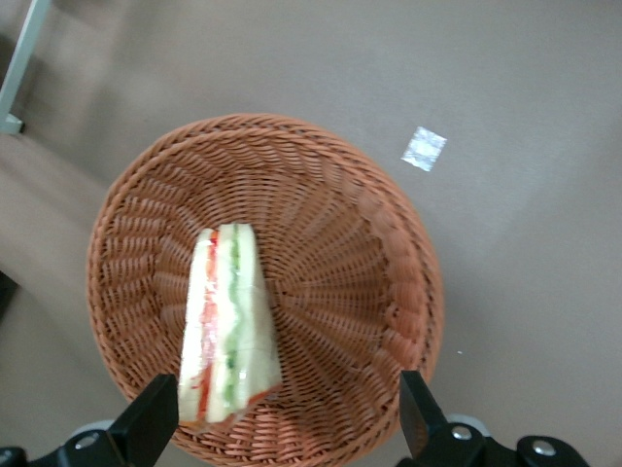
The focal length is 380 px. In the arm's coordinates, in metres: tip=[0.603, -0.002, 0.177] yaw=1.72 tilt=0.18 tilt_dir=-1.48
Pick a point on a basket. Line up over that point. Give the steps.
Basket: pixel (348, 260)
Going straight down, the gripper lands at: (333, 271)
Gap right in the picture ≈ 0.014 m
Gap up in the picture ≈ 0.010 m
Picture right, in the arm's axes = (cos(yaw), sin(yaw)) = (cos(1.72), sin(1.72)) = (-0.149, 0.989)
Picture up, in the arm's axes = (-sin(yaw), cos(yaw)) = (-0.989, -0.149)
Move = gap right × picture right + gap up × picture up = 0.014 × (-0.149, 0.989) + 0.010 × (-0.989, -0.149) = (-0.012, 0.012) m
New position = tip + move = (0.603, -0.002) + (-0.012, 0.012) = (0.591, 0.010) m
Distance to move = √((-0.012)² + 0.012²) = 0.017 m
Lined up already (within 0.02 m)? 0.017 < 0.02, so yes
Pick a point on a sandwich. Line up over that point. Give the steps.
Sandwich: pixel (229, 372)
Going straight down, the gripper lands at: (333, 271)
Gap right in the picture ≈ -0.054 m
Gap up in the picture ≈ -0.045 m
Picture right, in the arm's axes = (cos(yaw), sin(yaw)) = (cos(1.72), sin(1.72)) = (-0.149, 0.989)
Picture up, in the arm's axes = (-sin(yaw), cos(yaw)) = (-0.989, -0.149)
Move = gap right × picture right + gap up × picture up = -0.054 × (-0.149, 0.989) + (-0.045) × (-0.989, -0.149) = (0.053, -0.047) m
New position = tip + move = (0.603, -0.002) + (0.053, -0.047) = (0.656, -0.049) m
Distance to move = √(0.053² + (-0.047)²) = 0.071 m
Lined up already (within 0.02 m)? 0.071 ≥ 0.02, so no
